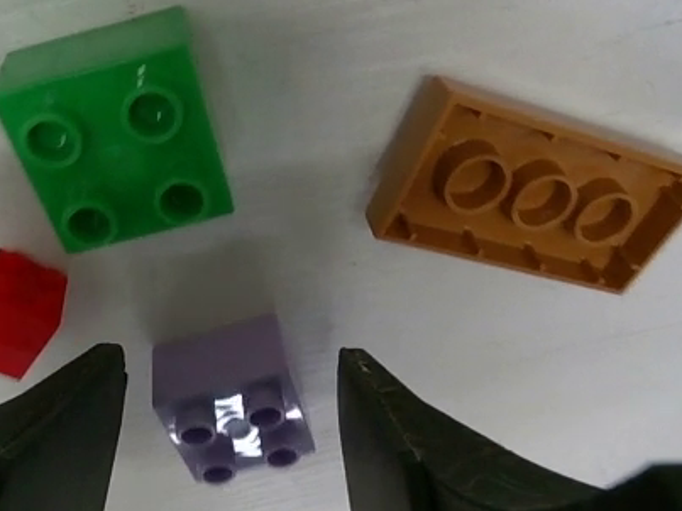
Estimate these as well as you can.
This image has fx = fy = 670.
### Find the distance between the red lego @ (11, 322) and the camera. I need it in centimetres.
13

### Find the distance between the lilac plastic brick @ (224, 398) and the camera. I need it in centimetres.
14

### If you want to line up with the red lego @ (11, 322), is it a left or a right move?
left

